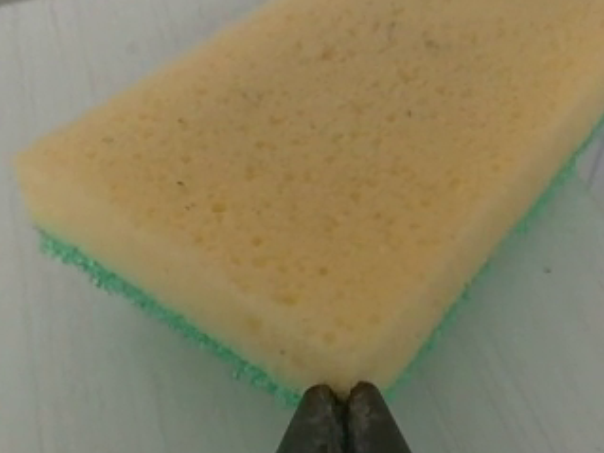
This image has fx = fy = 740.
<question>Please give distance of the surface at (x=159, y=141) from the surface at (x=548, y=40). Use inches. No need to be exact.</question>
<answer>Roughly 3 inches.</answer>
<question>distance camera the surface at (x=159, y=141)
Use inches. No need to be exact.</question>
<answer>Roughly 5 inches.</answer>
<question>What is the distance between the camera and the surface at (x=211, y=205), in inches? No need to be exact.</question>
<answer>Roughly 5 inches.</answer>
